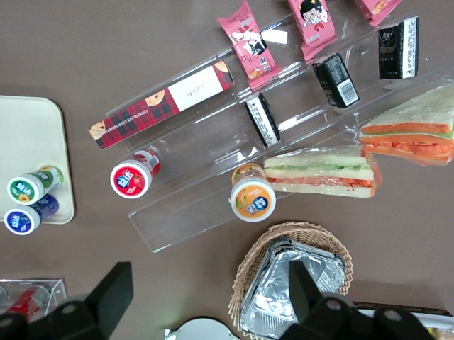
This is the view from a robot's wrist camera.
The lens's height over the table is 0.536 m.
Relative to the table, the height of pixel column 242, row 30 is 0.069 m.
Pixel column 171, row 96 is 0.114 m above the table.
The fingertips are 0.404 m off the table.
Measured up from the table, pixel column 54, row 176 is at 0.024 m.
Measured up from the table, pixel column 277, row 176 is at 0.174 m.
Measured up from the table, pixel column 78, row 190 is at 0.000 m.
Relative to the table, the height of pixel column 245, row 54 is 0.068 m.
